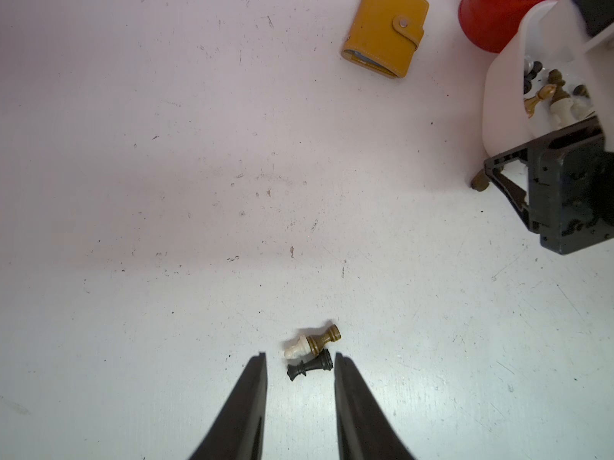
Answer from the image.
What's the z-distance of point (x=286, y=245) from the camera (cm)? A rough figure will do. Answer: Approximately 26 cm.
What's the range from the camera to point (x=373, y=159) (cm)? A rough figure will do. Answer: Approximately 29 cm.
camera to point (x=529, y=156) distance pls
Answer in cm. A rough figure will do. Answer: Approximately 18 cm.
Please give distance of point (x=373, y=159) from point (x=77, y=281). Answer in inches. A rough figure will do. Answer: Approximately 13 in.
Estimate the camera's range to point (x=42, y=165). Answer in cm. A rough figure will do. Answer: Approximately 25 cm.
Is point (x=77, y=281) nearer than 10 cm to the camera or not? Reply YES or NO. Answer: NO.
